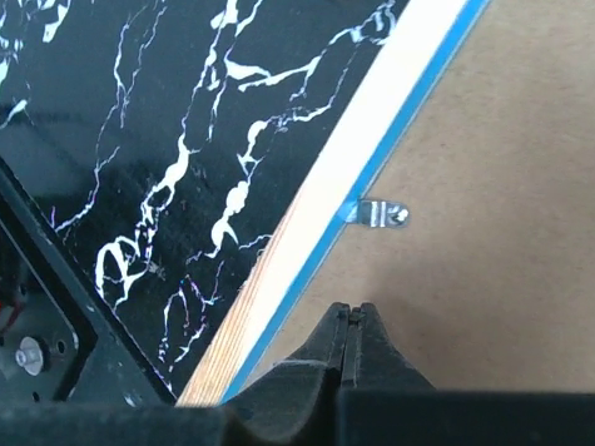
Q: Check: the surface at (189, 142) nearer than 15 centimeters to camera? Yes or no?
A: No.
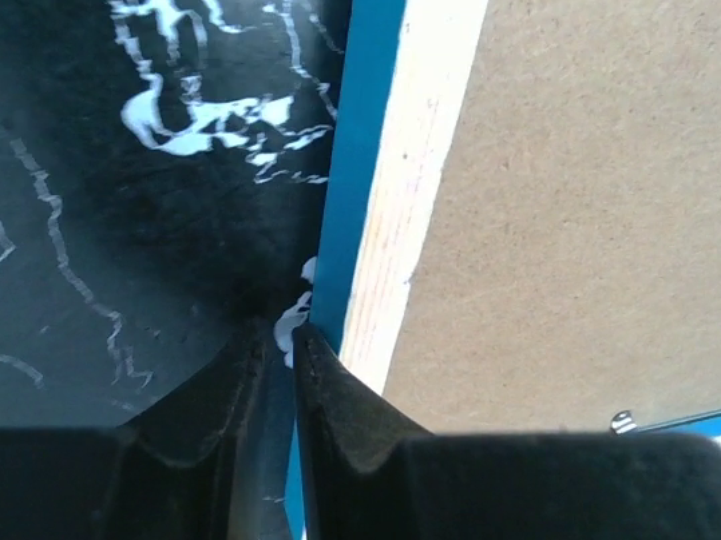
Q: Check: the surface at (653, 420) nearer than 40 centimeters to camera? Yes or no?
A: Yes.
